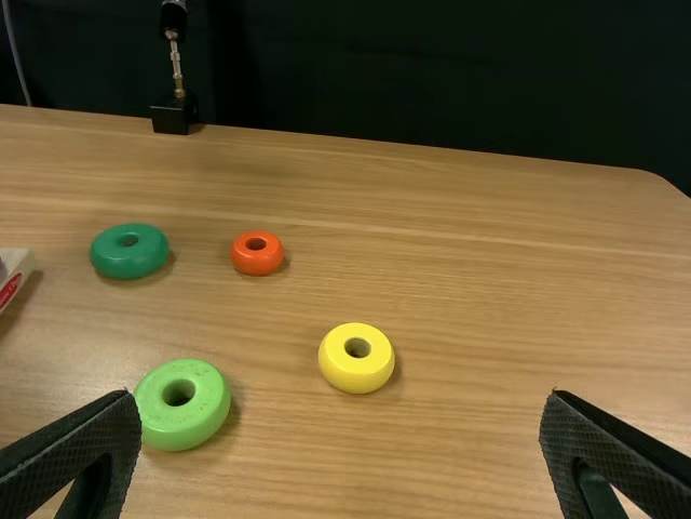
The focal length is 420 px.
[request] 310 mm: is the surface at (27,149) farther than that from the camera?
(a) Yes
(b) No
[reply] (a)
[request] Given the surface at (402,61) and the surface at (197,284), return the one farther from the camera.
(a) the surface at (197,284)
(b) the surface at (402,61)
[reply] (b)
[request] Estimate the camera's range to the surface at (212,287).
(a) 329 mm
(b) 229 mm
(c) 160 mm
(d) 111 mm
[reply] (a)
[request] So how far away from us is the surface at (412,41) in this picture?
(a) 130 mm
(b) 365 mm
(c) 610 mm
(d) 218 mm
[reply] (c)
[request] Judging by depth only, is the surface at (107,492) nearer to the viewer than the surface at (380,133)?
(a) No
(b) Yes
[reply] (b)
